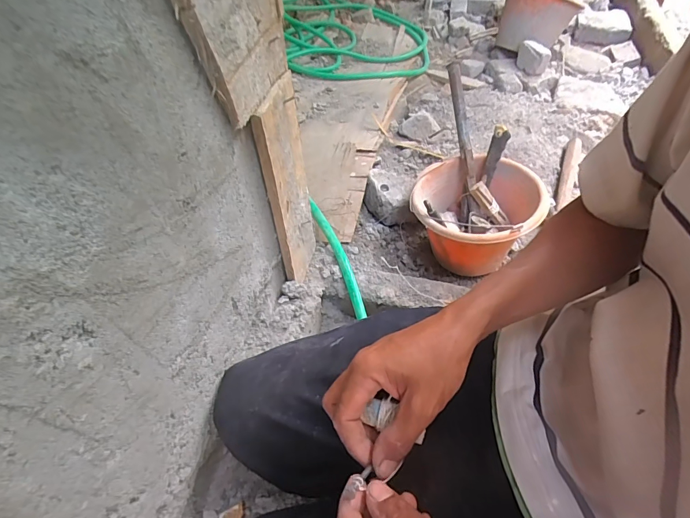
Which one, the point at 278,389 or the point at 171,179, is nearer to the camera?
the point at 171,179

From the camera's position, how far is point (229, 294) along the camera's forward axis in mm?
462

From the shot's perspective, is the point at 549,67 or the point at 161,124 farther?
the point at 549,67

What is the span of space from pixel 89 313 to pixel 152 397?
12.6cm

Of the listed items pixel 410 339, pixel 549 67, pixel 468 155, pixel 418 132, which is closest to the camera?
pixel 410 339

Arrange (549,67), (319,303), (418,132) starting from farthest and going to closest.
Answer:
(549,67) → (418,132) → (319,303)

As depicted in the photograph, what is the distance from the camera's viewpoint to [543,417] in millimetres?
345

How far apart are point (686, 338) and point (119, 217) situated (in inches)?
16.34

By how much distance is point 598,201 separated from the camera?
1.085ft

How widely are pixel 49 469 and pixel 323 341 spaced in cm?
26.5

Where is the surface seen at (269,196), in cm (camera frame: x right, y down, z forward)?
(-10.3, -8.6, 51.3)

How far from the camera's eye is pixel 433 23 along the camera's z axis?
61.71 inches

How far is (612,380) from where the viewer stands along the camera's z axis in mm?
294

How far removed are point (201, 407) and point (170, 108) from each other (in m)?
0.332

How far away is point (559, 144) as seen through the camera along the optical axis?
101.0 centimetres

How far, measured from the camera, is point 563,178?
2.996 feet

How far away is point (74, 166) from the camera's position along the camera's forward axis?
0.760ft

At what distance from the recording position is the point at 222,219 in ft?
1.359

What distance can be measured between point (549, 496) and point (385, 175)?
67.9 cm

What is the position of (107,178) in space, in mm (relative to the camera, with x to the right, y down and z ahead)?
(-162, -55, 257)

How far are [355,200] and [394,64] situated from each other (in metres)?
0.788

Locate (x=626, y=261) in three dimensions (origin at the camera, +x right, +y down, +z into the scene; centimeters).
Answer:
(27.1, 0.3, 36.2)

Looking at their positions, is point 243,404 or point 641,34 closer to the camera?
point 243,404
